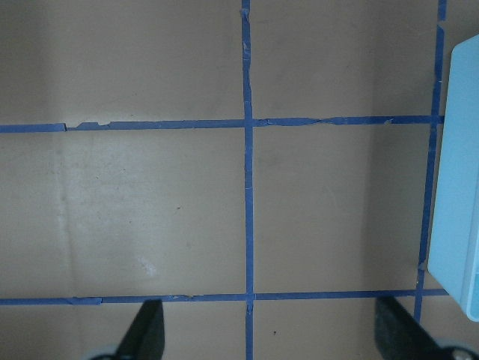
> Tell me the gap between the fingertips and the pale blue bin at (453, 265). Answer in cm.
35.8 cm
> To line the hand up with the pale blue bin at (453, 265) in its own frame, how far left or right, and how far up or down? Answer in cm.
right by 24.3 cm, down by 7.4 cm
